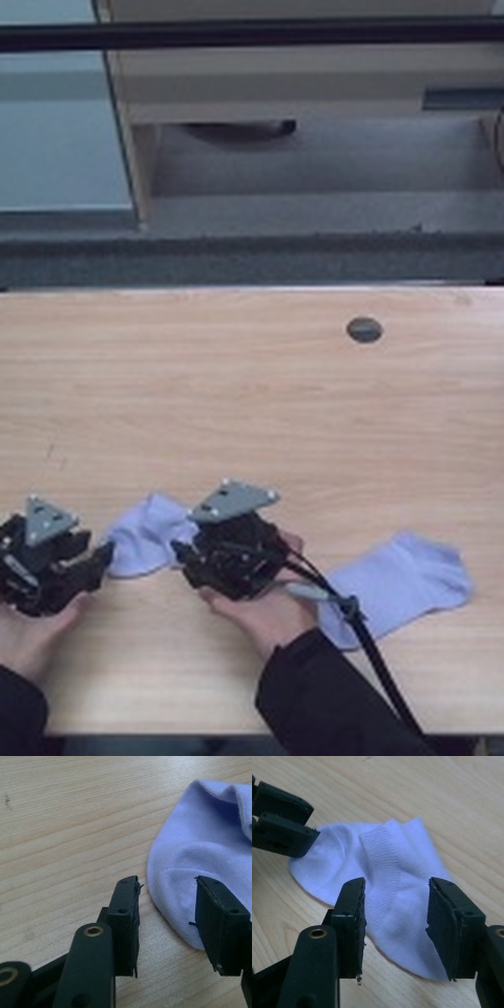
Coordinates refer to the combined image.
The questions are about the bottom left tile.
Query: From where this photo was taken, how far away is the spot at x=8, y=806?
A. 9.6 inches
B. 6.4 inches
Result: B
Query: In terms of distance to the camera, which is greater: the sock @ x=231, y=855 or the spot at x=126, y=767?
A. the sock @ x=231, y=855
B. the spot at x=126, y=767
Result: B
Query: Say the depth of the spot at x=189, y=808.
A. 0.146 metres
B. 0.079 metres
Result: A
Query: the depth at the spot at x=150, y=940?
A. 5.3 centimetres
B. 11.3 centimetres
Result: B
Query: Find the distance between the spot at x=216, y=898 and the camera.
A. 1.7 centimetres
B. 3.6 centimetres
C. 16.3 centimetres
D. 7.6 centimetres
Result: D
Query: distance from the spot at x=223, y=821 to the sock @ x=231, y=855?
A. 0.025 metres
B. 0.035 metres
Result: B
